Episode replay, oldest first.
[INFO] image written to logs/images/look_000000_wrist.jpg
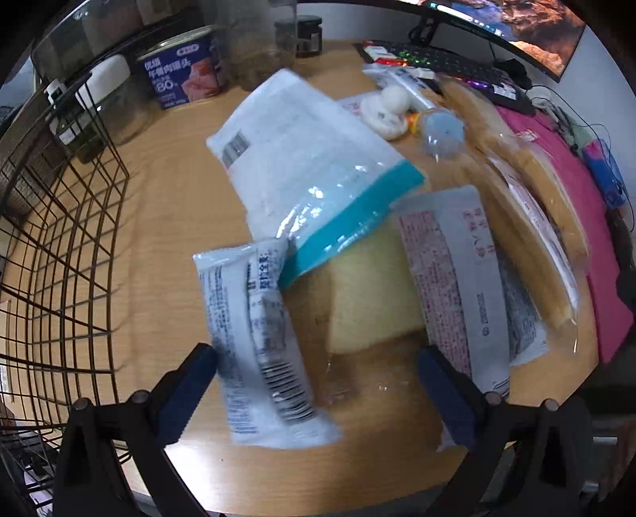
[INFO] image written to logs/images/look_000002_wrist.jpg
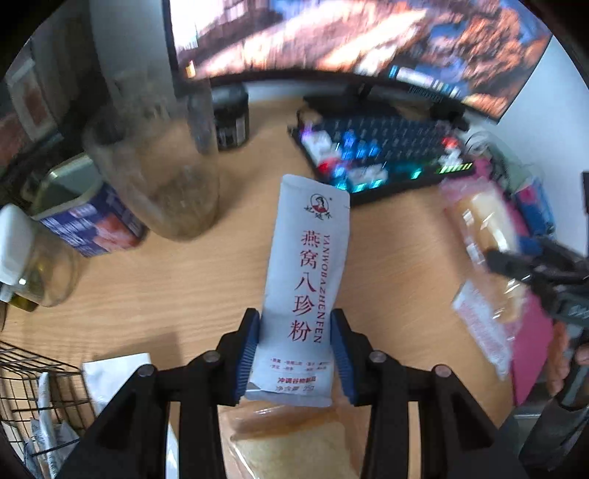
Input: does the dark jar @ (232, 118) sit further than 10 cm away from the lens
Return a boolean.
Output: True
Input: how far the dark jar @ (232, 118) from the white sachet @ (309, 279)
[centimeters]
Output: 18.8 cm.
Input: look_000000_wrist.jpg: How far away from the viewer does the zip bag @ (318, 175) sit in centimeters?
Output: 12.7 cm.
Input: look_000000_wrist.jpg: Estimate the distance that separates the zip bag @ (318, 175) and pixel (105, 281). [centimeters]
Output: 17.7 cm.
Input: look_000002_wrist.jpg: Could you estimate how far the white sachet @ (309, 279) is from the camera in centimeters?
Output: 12.2 cm.
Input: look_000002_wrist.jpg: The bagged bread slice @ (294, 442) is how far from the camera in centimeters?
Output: 11.5 cm.
